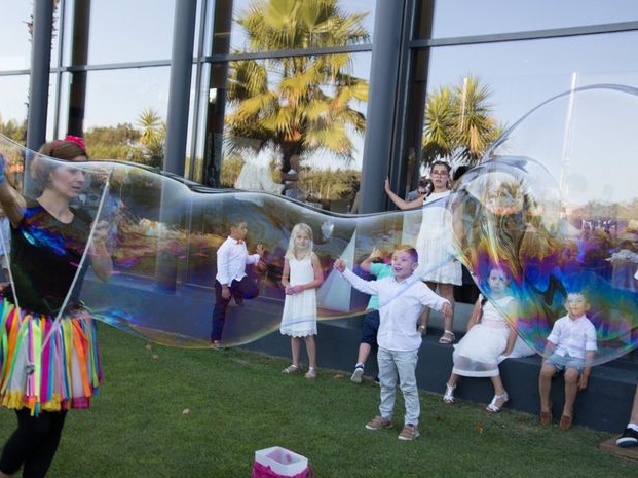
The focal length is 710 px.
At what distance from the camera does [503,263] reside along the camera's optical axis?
393cm

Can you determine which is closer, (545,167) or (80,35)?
(545,167)

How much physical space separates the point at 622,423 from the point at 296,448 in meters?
2.65

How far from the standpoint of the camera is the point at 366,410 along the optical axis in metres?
5.71

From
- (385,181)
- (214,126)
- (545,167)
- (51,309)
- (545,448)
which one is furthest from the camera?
(214,126)

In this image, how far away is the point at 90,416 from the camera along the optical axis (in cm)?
505

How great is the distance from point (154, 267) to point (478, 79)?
15.7ft

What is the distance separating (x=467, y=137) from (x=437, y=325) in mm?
1992

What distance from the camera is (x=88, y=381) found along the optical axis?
3.23 m

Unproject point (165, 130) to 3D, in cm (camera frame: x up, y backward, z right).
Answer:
(152, -1000, -214)

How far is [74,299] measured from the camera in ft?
10.6

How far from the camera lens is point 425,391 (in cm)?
653

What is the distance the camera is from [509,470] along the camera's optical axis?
4.58 meters

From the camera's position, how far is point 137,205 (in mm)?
3675

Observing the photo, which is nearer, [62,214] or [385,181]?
[62,214]

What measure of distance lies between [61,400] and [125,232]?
2.94 ft

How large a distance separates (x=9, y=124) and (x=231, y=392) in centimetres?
896

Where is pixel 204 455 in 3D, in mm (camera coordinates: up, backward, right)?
(-1345, -4432, -707)

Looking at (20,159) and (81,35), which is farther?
(81,35)

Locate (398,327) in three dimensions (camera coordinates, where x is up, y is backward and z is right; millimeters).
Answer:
(-646, -5219, 579)

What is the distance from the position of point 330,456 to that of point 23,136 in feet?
33.0

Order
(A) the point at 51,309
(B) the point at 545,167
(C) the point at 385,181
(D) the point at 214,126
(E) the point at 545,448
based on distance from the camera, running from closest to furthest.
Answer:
(A) the point at 51,309
(B) the point at 545,167
(E) the point at 545,448
(C) the point at 385,181
(D) the point at 214,126

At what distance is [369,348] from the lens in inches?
266
